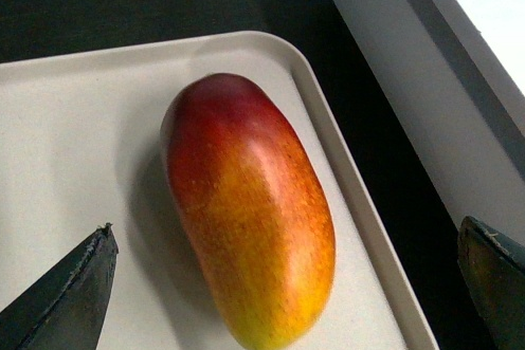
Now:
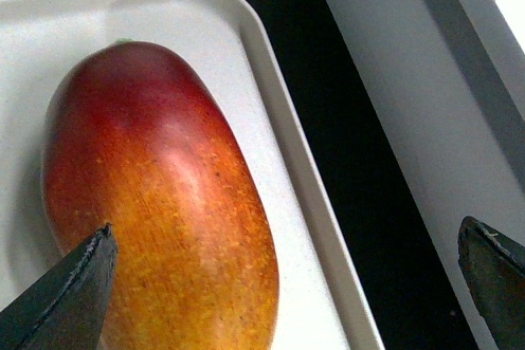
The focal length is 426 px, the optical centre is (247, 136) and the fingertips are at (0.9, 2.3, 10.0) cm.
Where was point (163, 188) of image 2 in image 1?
[254, 162]
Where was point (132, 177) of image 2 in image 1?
[233, 155]
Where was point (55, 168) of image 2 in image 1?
[176, 154]
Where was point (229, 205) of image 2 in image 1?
[298, 177]
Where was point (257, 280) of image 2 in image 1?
[321, 231]
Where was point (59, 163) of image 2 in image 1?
[179, 150]
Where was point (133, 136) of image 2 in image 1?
[232, 130]
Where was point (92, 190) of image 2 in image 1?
[205, 166]
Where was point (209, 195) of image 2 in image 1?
[285, 168]
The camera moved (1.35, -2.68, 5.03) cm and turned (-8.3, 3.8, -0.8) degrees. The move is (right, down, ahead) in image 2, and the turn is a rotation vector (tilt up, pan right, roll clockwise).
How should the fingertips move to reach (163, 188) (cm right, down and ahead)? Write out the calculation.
Match in image 1: (254, 162)
Lens distortion: small
Without the rotation = (254, 162) rotated by (8.3, -3.8, 0.8) degrees = (226, 100)
Disparity in y = 100 − 188 = -88 px
Pixels from centre = 100 − 136 = -36 px
Depth = (focal length × move down − pixels from centre × move ahead) / disparity = (426 × (-2.68) − (-36) × 5.03) / (-88) = (-1141.68 − (-181.08)) / (-88) = -960.6 / (-88) = 10.9 cm
Right of the camera = (x − centre x) × depth / focal length = (163 − 247) × 10.9 / 426 = -2.1 cm
Down from the camera = (y − centre y) × depth / focal length = (188 − 136) × 10.9 / 426 = 1.3 cm
From the fingertips = (right, down, depth) − fingertips = (-2.1, 1.3, 10.9) − (0.9, 2.3, 10.0) = (-3.0, -1.0, 0.9) cm
If I closed now, would that point be between the fingertips? maybe
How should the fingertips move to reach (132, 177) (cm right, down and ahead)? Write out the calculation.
Match in image 1: (233, 155)
Lens distortion: small
Without the rotation = (233, 155) rotated by (8.3, -3.8, 0.8) degrees = (205, 93)
Disparity in y = 93 − 177 = -84 px
Pixels from centre = 93 − 136 = -43 px
Depth = (focal length × move down − pixels from centre × move ahead) / disparity = (426 × (-2.68) − (-43) × 5.03) / (-84) = (-1141.68 − (-216.29)) / (-84) = -925.39 / (-84) = 11.0 cm
Right of the camera = (x − centre x) × depth / focal length = (132 − 247) × 11.0 / 426 = -3.0 cm
Down from the camera = (y − centre y) × depth / focal length = (177 − 136) × 11.0 / 426 = 1.1 cm
From the fingertips = (right, down, depth) − fingertips = (-3.0, 1.1, 11.0) − (0.9, 2.3, 10.0) = (-3.9, -1.2, 1.0) cm
If I closed now, would that point be between the fingertips? maybe
